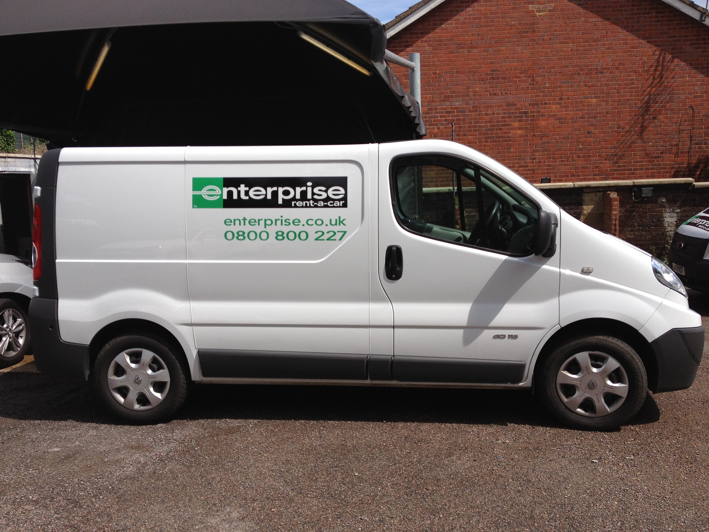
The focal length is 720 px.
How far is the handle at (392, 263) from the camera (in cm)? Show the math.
Opposite edges: (394, 245), (394, 280)
Real span ≈ 22.9 cm
Span in the image = 280 - 245 = 35 px
Distance = focal length × real span / span in the image = 720 × 22.9 / 35 = 471.1 cm
